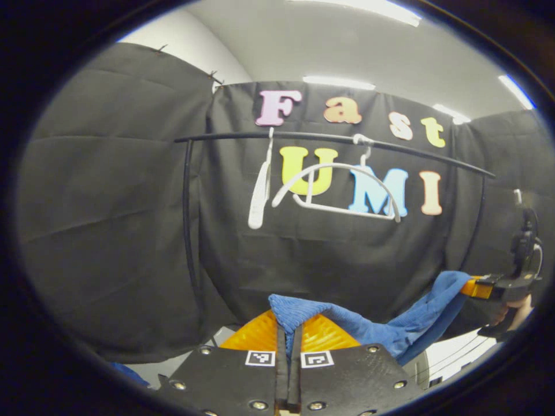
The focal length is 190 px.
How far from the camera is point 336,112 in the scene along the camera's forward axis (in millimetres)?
1027

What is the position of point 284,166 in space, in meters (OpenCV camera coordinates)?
(0.042, -0.282, 1.082)

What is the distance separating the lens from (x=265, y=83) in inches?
42.74

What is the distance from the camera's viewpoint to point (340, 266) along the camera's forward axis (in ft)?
3.108

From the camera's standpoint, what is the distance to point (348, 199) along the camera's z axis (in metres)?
1.000

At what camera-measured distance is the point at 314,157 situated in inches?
41.49

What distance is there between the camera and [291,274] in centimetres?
98.4

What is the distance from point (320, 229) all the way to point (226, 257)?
59.2 cm

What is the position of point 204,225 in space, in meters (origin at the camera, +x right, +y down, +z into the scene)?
(-0.452, 0.118, 1.071)

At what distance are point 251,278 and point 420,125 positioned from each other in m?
1.643

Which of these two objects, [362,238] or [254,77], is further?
[254,77]

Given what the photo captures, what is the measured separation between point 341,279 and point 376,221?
42.8cm

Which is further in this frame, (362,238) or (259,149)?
(259,149)

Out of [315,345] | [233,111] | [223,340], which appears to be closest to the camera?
[315,345]

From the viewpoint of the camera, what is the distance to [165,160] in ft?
2.780

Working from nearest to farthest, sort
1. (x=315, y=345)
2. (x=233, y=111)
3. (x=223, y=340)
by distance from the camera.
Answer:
(x=315, y=345)
(x=223, y=340)
(x=233, y=111)

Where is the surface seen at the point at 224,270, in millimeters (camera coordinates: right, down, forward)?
(-338, 443, 1059)

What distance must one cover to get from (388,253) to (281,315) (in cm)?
105.8

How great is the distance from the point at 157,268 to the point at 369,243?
1.154 meters

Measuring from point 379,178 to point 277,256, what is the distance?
791 millimetres

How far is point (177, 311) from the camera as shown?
0.782 m

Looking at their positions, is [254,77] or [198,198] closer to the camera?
[198,198]

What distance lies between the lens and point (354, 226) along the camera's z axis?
951 millimetres
